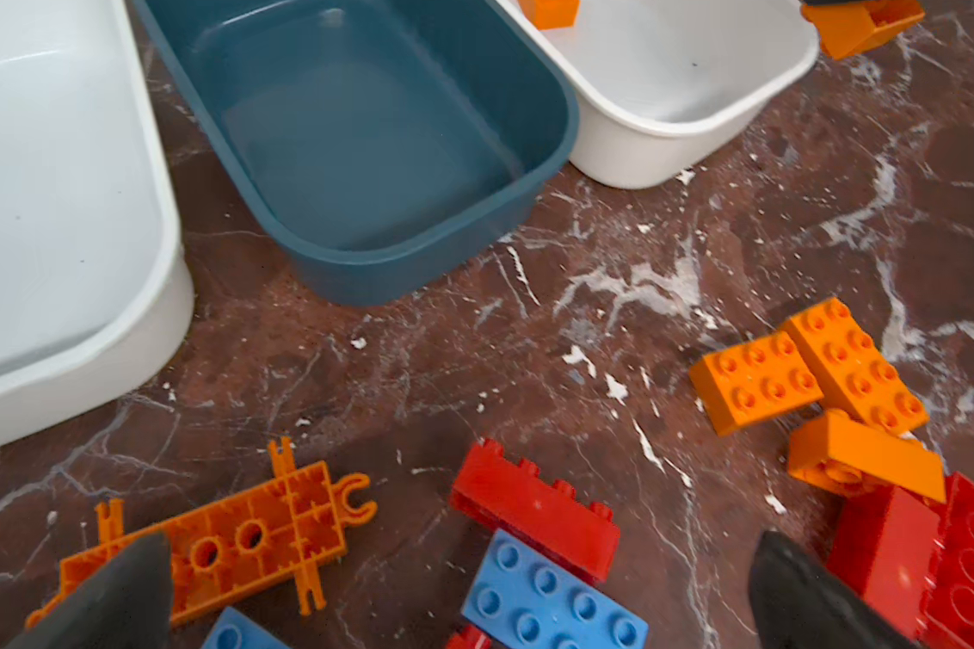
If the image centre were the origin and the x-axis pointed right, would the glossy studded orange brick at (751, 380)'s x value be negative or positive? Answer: positive
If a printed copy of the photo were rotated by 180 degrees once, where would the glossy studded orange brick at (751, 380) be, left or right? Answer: left
